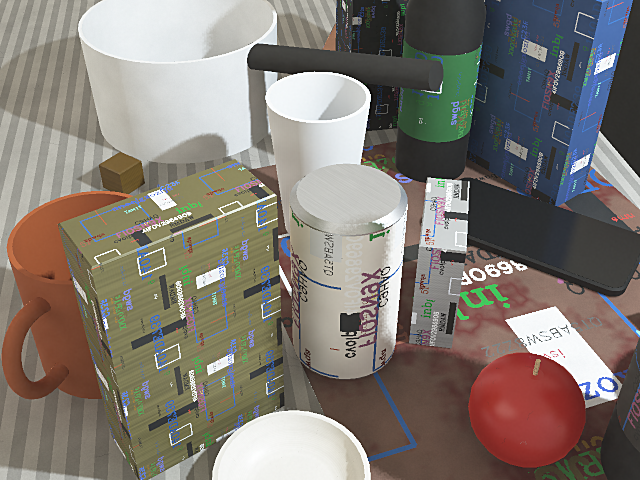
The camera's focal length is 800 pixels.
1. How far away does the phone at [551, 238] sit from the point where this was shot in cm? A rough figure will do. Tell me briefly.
60 cm.
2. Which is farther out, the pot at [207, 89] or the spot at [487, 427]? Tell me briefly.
The pot at [207, 89], it's more distant.
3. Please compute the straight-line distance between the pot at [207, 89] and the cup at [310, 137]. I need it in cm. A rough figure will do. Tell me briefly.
Approximately 15 cm.
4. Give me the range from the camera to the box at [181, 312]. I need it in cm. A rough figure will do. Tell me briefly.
The camera is 39 cm from the box at [181, 312].
